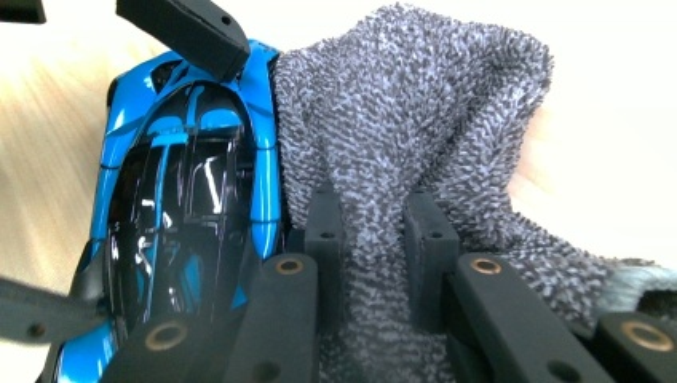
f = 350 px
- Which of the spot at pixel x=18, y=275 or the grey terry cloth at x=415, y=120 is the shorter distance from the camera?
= grey terry cloth at x=415, y=120
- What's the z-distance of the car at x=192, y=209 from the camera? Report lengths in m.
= 0.10
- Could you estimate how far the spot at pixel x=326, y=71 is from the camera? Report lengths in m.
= 0.09
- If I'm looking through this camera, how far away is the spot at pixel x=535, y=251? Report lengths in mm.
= 80
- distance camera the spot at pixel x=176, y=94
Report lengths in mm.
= 126
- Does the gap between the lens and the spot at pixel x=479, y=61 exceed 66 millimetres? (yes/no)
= Yes
